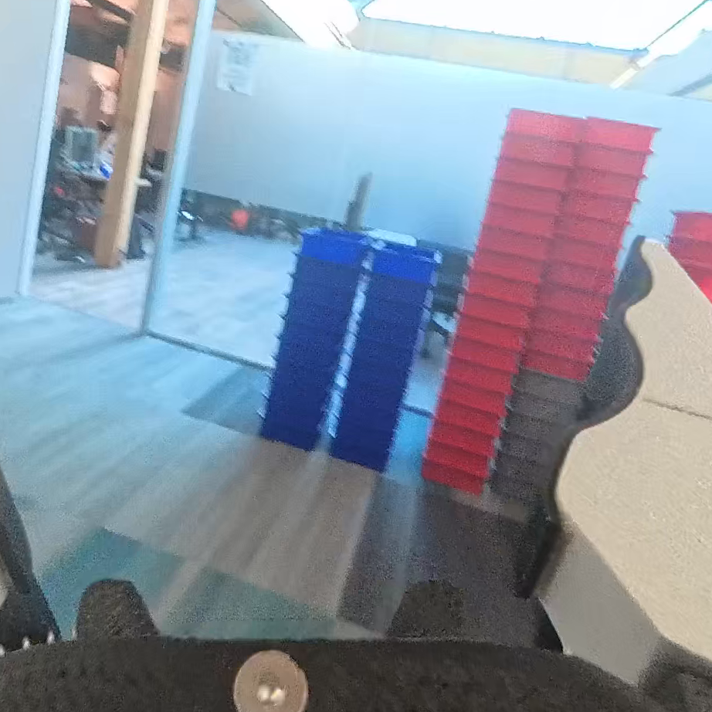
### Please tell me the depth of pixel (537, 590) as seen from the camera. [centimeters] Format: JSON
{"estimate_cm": 8.2}

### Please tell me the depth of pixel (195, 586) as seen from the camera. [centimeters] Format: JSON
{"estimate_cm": 180.6}

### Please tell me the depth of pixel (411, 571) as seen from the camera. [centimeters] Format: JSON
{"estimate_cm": 217.1}

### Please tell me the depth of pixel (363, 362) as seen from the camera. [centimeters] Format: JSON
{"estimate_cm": 268.5}

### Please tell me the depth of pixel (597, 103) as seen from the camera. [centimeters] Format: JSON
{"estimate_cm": 303.9}

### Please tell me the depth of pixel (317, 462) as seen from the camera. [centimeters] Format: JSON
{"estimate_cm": 271.2}

